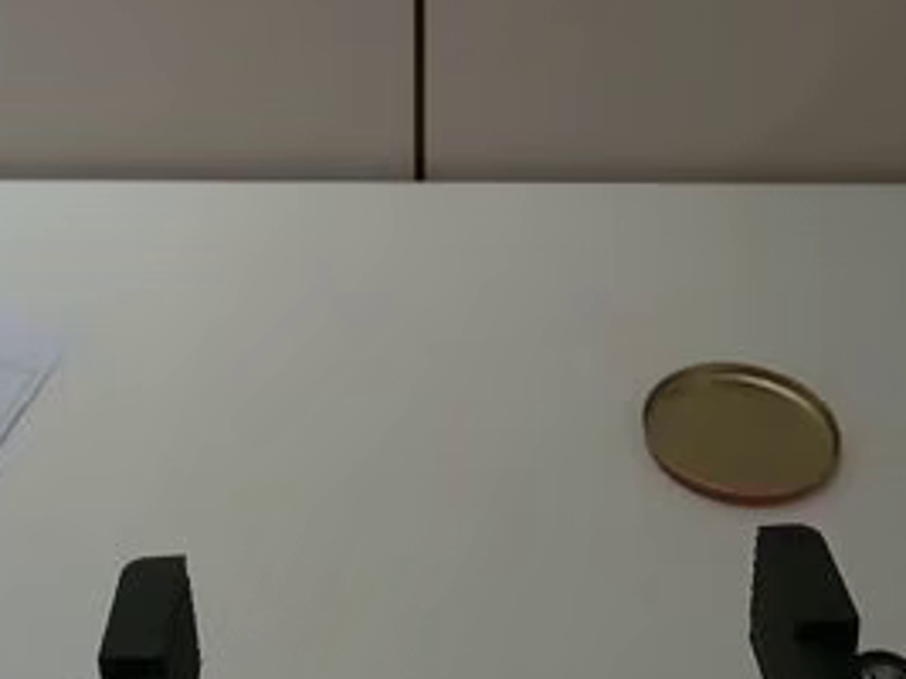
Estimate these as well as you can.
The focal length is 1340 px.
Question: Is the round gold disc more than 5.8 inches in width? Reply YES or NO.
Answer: NO

